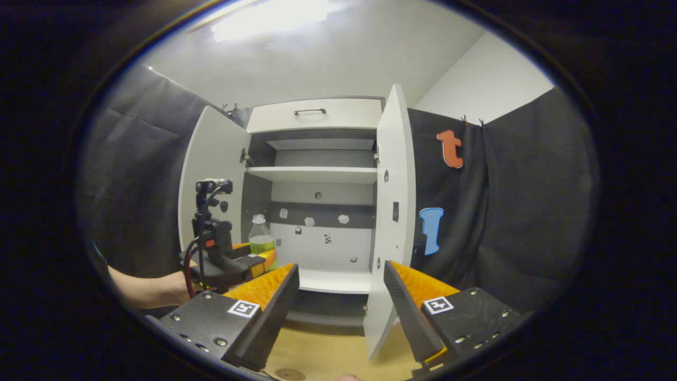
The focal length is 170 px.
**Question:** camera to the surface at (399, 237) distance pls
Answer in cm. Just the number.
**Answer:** 25.2

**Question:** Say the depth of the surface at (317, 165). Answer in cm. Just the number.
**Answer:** 75.7

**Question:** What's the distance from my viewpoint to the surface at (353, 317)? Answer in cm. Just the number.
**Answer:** 51.6

